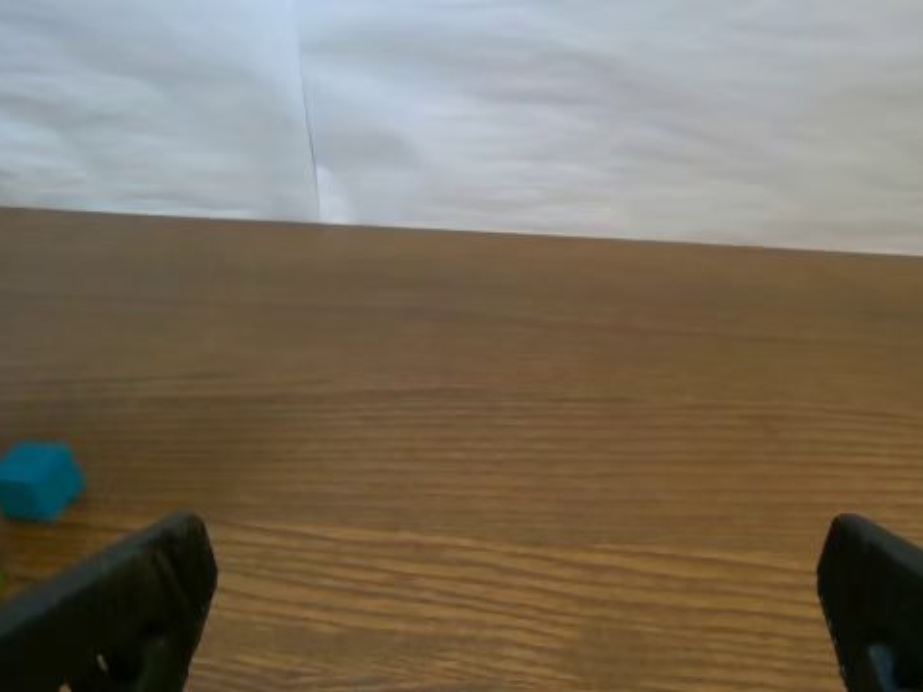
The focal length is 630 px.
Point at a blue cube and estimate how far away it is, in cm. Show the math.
Pixel: (33, 479)
Opposite edges: (13, 446), (57, 516)
Apparent size = √((57 - 13)² + (516 - 446)²) = 83 px
Physical size ≈ 4.3 cm
Distance = focal length × physical size / apparent size = 630 × 4.3 / 83 = 32.6 cm
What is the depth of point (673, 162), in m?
0.59
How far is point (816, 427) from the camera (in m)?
0.39
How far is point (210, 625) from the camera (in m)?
0.27
